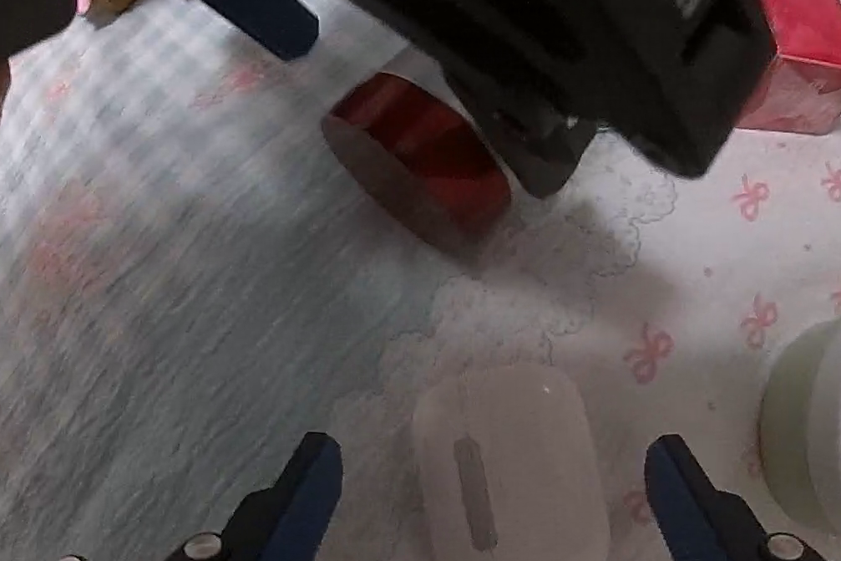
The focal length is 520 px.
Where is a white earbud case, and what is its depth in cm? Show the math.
Pixel: (509, 485)
Edges: (422, 501), (599, 467)
Span in the image = √((599 − 422)² + (501 − 467)²) = 180 px
True span ≈ 4.0 cm
Distance from the camera = focal length × true span / span in the image = 520 × 4.0 / 180 = 11.6 cm
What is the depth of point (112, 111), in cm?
13.3
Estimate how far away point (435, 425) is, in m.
0.112
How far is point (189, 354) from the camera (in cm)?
11.5
